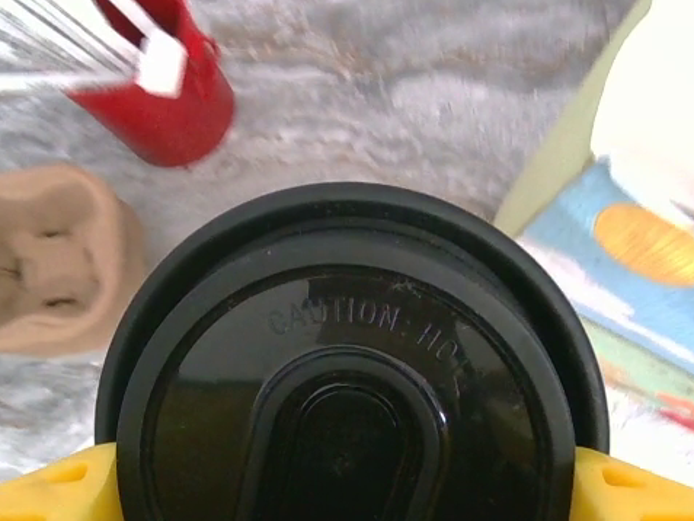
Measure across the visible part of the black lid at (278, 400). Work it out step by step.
Real size ≈ 8.4 cm
Endpoints: (99, 400), (603, 402)
Size in the image = sqrt((603 - 99)^2 + (402 - 400)^2) = 504 px
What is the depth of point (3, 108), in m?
0.465
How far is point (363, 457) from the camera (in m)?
0.086
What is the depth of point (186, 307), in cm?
8.5
